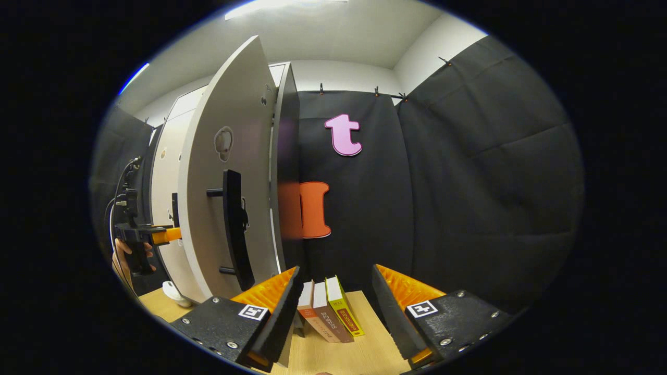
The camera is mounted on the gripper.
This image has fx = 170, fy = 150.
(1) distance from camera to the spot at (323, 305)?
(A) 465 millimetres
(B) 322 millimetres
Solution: (B) 322 millimetres
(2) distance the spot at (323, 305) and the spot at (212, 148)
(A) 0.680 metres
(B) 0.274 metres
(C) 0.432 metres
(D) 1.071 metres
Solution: (C) 0.432 metres
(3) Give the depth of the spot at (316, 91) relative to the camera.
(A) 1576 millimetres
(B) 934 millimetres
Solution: (B) 934 millimetres
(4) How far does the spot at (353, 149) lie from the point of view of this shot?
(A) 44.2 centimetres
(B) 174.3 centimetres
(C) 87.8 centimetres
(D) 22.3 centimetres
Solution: (C) 87.8 centimetres
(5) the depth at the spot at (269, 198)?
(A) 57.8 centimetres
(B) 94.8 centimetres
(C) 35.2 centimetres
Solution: (C) 35.2 centimetres
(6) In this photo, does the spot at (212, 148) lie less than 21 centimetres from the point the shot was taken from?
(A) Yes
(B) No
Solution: (A) Yes
